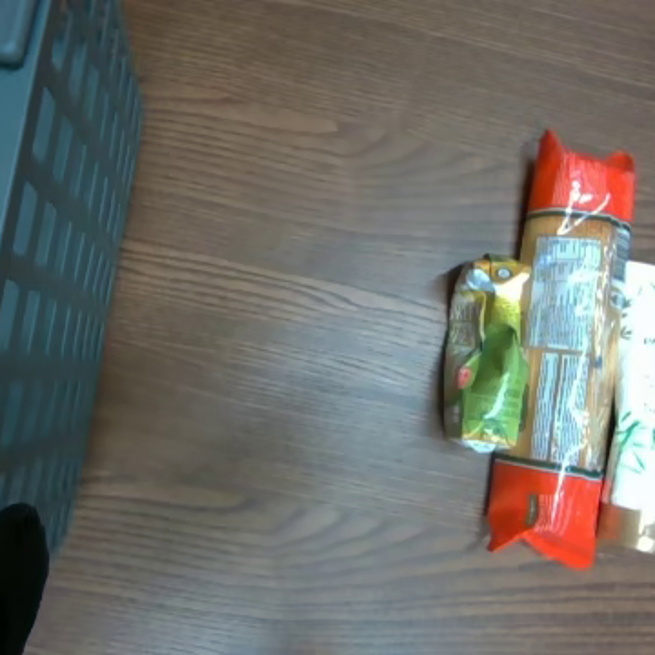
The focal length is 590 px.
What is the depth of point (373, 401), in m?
0.436
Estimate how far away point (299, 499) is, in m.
0.424
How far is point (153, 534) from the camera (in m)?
0.413
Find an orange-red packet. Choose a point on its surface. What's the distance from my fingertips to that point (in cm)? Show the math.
Where the fingertips would meet: at (341, 538), depth ≈ 9.5 cm
Orange-red packet: at (575, 237), depth ≈ 41.9 cm
Forward = object depth − fingertip depth = 41.9 − 9.5 = 32.4 cm
Right of the fingertips ≈ 16.4 cm
Down from the fingertips ≈ -9.9 cm
Distance = √(forward² + right² + down²) = √(32.4² + 16.4² + (-9.9)²) = 37.6 cm
